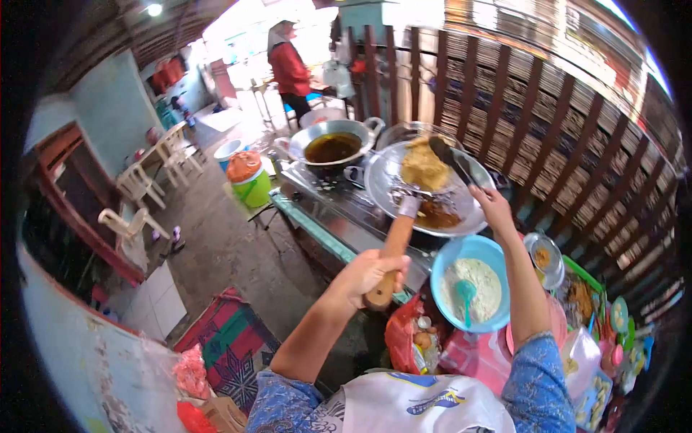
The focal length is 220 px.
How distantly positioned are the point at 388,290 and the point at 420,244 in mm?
447

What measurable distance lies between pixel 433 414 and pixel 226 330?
1.567 meters

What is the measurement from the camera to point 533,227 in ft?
3.290

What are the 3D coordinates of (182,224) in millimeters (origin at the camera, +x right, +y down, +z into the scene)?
(-1969, -7, 1982)

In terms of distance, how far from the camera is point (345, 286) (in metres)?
0.273

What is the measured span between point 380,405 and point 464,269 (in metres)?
0.519

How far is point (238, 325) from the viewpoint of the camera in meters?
1.289

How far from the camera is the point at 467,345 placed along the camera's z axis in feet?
1.639

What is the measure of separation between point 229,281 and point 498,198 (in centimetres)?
176.6

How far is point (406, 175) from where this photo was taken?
55.1 cm

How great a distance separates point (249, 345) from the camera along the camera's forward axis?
1197mm

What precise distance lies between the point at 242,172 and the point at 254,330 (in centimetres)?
101.7

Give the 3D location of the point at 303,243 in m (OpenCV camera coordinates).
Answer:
(-0.276, 0.102, 1.171)

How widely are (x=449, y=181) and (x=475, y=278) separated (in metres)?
0.301

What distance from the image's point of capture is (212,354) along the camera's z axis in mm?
1151

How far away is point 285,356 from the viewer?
274 mm

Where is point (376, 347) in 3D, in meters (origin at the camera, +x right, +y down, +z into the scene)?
(0.142, 0.776, 1.248)

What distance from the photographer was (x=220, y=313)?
4.359 feet
